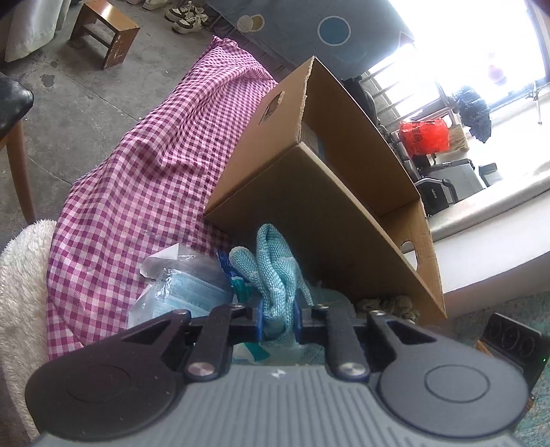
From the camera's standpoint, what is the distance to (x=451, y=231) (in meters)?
1.04

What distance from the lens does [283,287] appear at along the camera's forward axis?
135 millimetres

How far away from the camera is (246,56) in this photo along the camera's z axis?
399mm

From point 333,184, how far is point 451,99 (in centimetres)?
194.5

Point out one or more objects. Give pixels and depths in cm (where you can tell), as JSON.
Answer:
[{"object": "checked pink cloth", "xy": [148, 165], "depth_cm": 19.2}, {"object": "cardboard box", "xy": [309, 206], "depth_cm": 19.3}, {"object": "wooden stool", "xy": [106, 31]}, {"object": "bunched turquoise cloth", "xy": [275, 275], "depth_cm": 13.8}, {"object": "bare concrete floor", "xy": [69, 89]}]

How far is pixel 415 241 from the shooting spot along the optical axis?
0.46m

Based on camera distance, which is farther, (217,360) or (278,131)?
(278,131)

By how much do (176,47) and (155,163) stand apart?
1.29 meters

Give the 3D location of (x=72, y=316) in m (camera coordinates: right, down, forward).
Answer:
(-0.128, 0.051, 0.116)

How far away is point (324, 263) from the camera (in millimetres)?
252

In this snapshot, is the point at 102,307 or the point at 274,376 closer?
the point at 274,376

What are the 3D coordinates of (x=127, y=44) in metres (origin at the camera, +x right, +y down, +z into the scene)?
(-0.571, -0.726, 0.646)

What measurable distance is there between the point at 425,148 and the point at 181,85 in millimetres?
1490

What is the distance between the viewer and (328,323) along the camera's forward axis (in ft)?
0.28

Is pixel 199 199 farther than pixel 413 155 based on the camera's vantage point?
No

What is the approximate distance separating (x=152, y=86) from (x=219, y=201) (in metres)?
0.95

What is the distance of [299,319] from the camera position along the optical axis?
98 millimetres

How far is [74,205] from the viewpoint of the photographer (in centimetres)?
14.8
